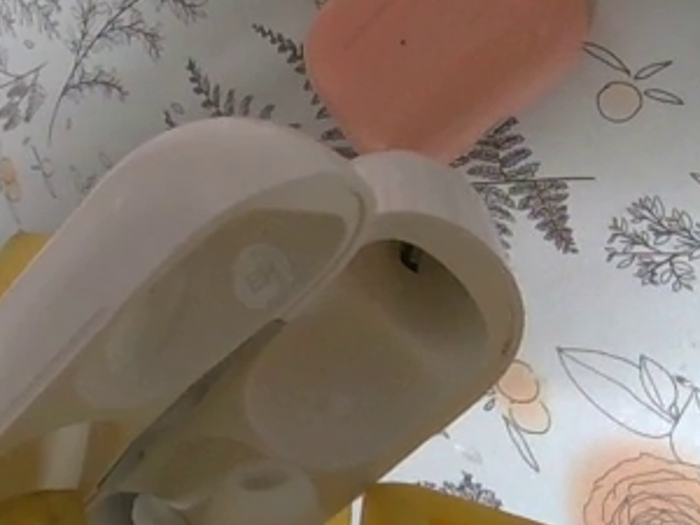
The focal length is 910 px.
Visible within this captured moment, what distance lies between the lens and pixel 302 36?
226 millimetres

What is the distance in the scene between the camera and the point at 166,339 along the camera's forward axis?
74 millimetres

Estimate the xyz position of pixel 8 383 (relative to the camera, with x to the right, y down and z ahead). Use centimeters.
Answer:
(-2.8, 1.0, 7.2)

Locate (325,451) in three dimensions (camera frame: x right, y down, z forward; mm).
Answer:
(-3, 18, 92)

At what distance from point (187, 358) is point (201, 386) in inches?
0.41

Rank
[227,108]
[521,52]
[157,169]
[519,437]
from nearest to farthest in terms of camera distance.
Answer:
1. [157,169]
2. [521,52]
3. [519,437]
4. [227,108]

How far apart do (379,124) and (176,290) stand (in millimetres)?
128

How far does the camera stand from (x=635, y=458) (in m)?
0.200

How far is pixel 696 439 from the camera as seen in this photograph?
191 mm

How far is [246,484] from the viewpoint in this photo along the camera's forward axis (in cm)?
8.9

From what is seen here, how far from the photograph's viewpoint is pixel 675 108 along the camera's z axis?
0.175 metres

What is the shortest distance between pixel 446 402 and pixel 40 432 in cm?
3.7

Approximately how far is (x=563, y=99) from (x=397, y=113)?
33mm

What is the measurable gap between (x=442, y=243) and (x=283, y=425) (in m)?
0.024

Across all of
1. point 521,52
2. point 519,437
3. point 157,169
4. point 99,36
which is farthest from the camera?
point 99,36

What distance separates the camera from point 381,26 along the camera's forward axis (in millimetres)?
184

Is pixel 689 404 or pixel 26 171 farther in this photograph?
pixel 26 171

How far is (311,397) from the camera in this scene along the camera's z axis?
0.091 m

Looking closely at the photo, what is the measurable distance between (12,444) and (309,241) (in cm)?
3.0

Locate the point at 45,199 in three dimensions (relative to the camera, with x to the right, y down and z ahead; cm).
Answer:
(-11.1, -2.2, 32.0)

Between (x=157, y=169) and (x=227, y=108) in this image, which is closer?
(x=157, y=169)

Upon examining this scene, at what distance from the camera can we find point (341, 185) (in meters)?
0.071

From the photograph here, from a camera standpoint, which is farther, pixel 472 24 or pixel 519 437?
pixel 519 437
